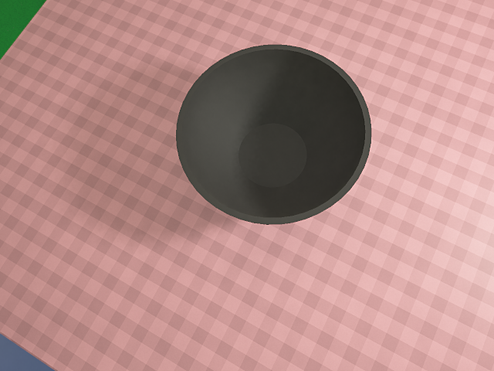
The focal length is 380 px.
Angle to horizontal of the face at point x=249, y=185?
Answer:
~40°
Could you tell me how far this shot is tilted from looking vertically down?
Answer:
~17°
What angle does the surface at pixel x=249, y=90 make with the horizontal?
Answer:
~52°
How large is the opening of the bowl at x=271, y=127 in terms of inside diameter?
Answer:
~13.7 centimetres
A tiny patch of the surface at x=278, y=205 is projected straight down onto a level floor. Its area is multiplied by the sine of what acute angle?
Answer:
~40°
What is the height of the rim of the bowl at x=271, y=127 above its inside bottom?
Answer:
~5.6 centimetres
